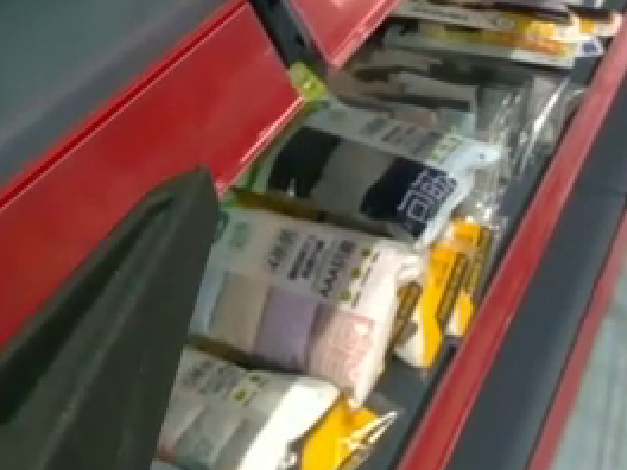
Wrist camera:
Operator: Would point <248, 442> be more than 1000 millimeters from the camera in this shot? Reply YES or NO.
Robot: NO
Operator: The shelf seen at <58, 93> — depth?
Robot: ~211 millimeters
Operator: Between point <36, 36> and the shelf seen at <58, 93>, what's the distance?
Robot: ~34 millimeters
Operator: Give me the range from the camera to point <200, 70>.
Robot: ~230 millimeters
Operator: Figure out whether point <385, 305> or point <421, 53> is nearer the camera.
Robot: point <385, 305>
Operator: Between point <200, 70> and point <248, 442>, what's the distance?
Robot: ~378 millimeters
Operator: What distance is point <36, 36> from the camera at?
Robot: ~235 millimeters
